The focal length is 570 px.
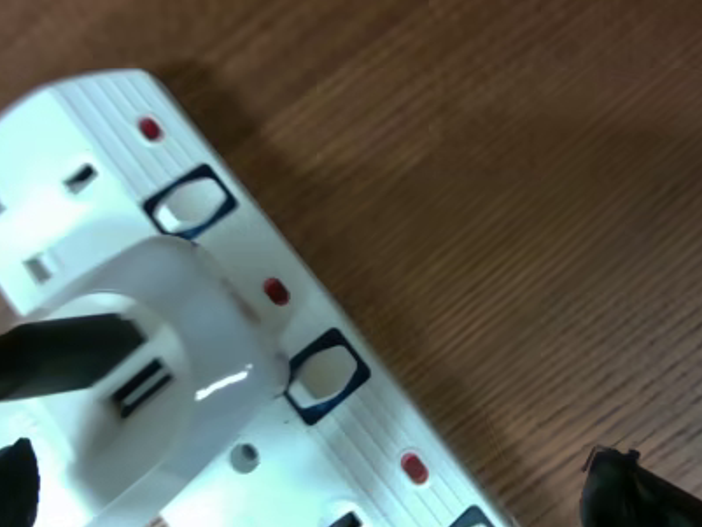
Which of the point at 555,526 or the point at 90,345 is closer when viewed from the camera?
the point at 90,345

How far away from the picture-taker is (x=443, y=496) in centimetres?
13.5

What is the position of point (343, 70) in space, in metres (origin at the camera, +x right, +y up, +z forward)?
(-0.002, 0.055, 0.162)

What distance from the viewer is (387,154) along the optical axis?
16.0 cm

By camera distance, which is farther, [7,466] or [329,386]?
[329,386]

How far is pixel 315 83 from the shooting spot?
162mm

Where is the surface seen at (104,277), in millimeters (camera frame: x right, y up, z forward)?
(-50, -3, 112)

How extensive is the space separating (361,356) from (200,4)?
0.373 ft

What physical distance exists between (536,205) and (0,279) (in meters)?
0.143

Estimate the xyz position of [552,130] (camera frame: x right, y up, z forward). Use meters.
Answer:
(0.054, 0.036, 0.158)

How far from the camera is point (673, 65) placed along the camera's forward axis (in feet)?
0.516

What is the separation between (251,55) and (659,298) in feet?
0.428

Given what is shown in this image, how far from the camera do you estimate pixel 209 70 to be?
16.5cm

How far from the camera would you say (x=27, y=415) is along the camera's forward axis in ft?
0.358

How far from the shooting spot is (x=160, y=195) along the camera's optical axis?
0.140m

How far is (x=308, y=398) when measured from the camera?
0.134 m

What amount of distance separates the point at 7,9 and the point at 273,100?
9.3 cm

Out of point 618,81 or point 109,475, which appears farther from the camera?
point 618,81

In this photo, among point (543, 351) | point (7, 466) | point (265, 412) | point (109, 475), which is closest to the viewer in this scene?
point (7, 466)

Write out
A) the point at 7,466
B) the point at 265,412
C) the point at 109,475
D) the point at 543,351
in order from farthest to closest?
the point at 543,351 → the point at 265,412 → the point at 109,475 → the point at 7,466

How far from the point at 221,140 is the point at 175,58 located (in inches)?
1.15

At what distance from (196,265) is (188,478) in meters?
0.042

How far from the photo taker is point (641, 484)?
82 millimetres
